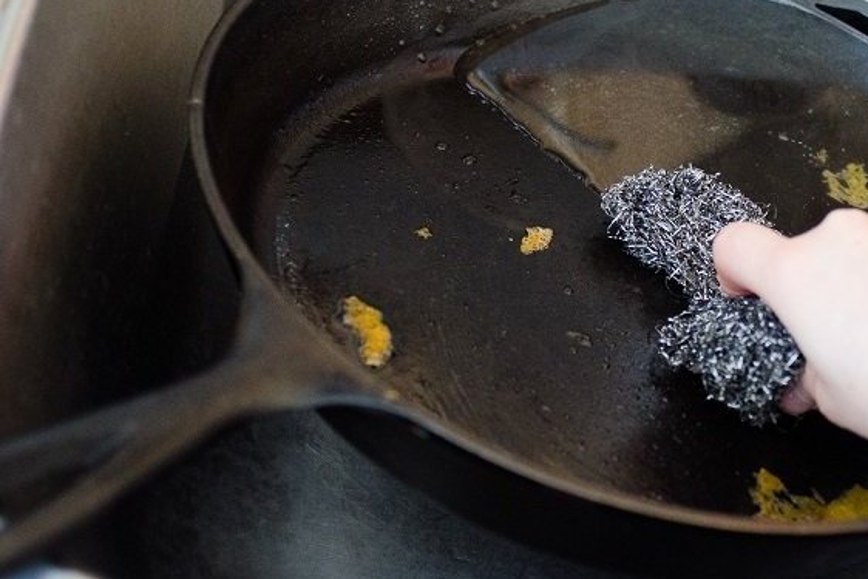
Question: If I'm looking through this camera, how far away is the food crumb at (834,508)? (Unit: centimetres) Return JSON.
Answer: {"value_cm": 53.7}

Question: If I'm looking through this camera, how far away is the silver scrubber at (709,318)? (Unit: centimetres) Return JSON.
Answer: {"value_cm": 54.4}

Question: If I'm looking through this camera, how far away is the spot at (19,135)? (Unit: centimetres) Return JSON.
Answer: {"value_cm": 49.1}

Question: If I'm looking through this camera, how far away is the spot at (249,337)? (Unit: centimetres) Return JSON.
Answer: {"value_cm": 45.9}

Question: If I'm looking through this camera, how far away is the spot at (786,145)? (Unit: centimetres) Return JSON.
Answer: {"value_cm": 63.0}

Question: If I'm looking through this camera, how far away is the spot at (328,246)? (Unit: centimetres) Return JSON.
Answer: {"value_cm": 56.5}

